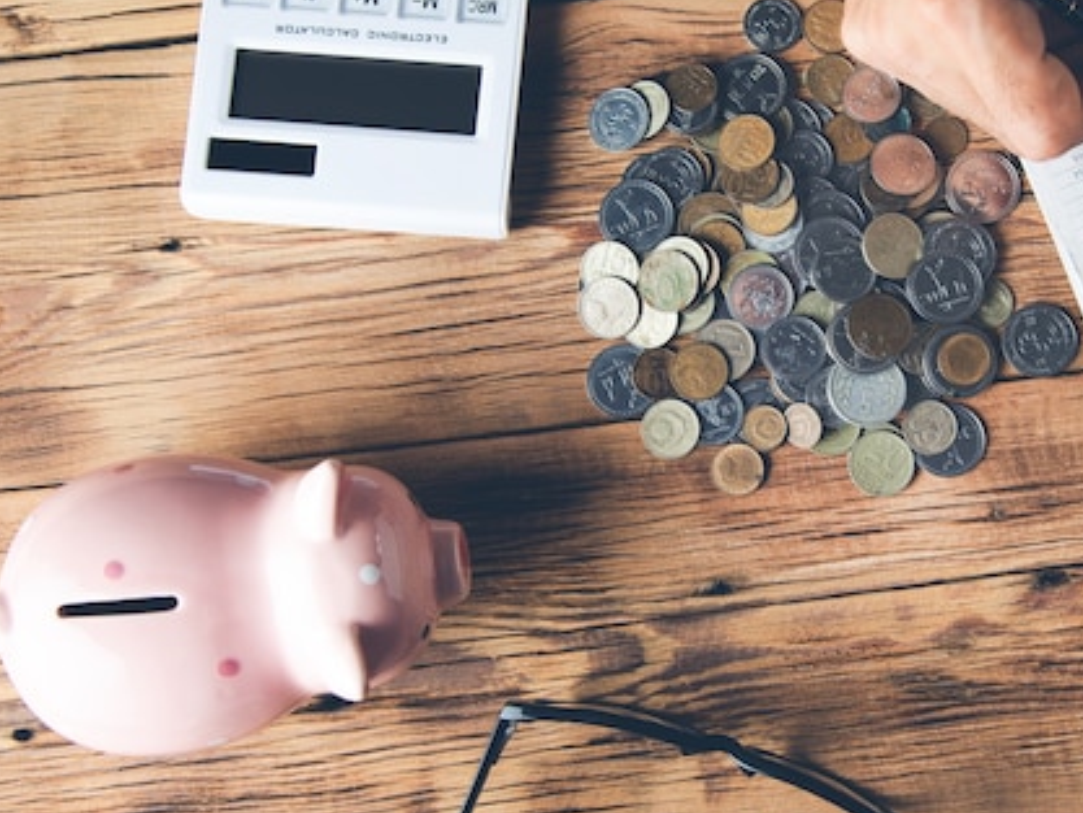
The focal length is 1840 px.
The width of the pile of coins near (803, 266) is 15.0 cm.
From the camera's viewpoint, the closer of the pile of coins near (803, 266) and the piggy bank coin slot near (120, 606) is the piggy bank coin slot.
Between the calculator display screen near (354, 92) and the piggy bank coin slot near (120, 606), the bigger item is the calculator display screen.
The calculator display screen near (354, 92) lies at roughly 62.5 cm from the camera.
